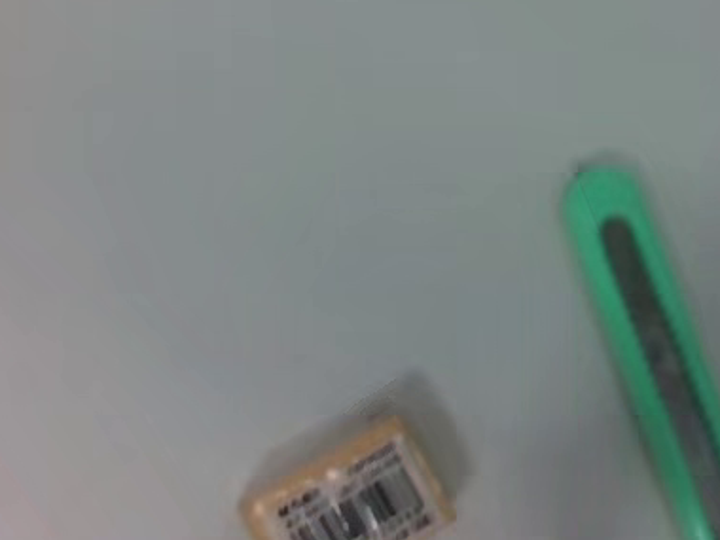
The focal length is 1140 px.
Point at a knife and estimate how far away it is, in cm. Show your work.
Position in the image: (675, 379)
Edges: (629, 407), (711, 373)
Apparent span = √((711 - 629)² + (407 - 373)²) = 89 px
Physical span ≈ 1.7 cm
Depth = focal length × physical span / apparent span = 1140 × 1.7 / 89 = 21.8 cm
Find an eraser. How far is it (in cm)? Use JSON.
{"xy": [353, 508], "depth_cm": 19.9}
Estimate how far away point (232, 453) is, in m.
0.20
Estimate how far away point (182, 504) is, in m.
0.20
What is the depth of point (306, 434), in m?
0.21
